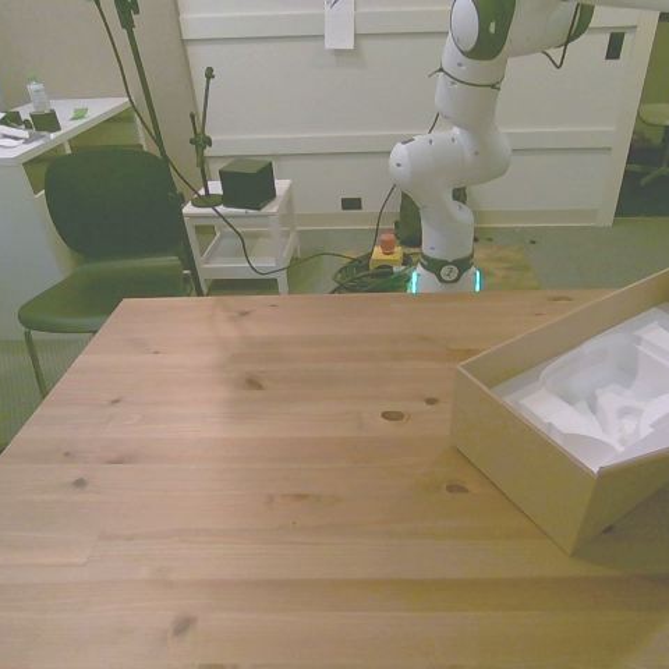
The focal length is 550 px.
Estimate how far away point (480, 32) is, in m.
0.744
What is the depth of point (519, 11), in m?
0.732
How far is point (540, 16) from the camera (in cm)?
74.5
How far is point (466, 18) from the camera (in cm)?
74.8
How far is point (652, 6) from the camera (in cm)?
62.9
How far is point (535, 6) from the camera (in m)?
0.729
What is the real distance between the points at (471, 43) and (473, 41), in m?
0.006
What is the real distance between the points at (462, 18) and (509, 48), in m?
0.078
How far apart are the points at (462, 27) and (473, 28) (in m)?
0.021
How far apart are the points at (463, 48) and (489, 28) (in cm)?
5.9
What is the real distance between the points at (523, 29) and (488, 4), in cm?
6.3
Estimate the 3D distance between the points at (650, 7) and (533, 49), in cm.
18.5
